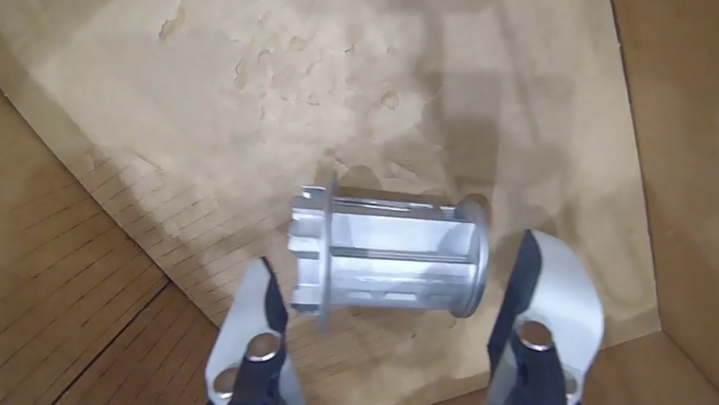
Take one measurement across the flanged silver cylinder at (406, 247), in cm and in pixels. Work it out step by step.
Real span ≈ 6.6 cm
Opposite edges: (292, 252), (488, 245)
Span in the image = sqrt((488 - 292)^2 + (252 - 245)^2) = 196 px
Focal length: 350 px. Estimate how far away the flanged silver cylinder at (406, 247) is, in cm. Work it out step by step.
Distance = focal length * real span / span in the image = 350 * 6.6 / 196 = 11.8 cm
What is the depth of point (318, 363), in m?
0.20
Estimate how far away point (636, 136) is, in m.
0.13
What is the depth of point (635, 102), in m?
0.12
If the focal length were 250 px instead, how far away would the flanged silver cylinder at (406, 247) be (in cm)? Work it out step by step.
Distance = focal length * real span / span in the image = 250 * 6.6 / 196 = 8.4 cm
